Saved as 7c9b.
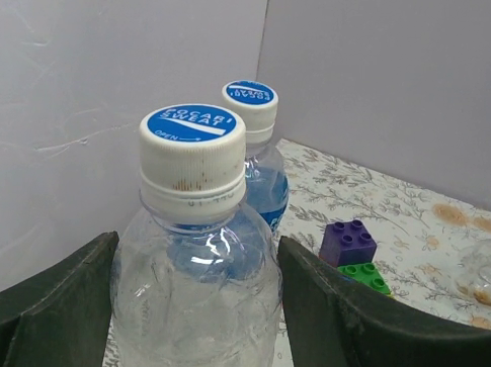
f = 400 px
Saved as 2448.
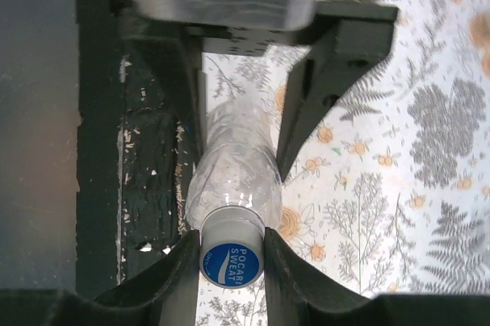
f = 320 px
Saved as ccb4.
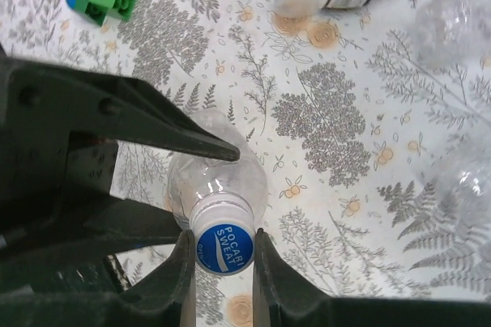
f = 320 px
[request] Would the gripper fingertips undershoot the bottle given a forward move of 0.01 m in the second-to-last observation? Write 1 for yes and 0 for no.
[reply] 1
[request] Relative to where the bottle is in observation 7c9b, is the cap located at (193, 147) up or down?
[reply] up
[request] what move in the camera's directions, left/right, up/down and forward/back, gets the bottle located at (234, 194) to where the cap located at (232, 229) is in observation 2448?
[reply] left 0.001 m / down 0.015 m / back 0.024 m
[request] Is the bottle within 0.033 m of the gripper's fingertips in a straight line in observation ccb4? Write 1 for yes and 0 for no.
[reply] 1
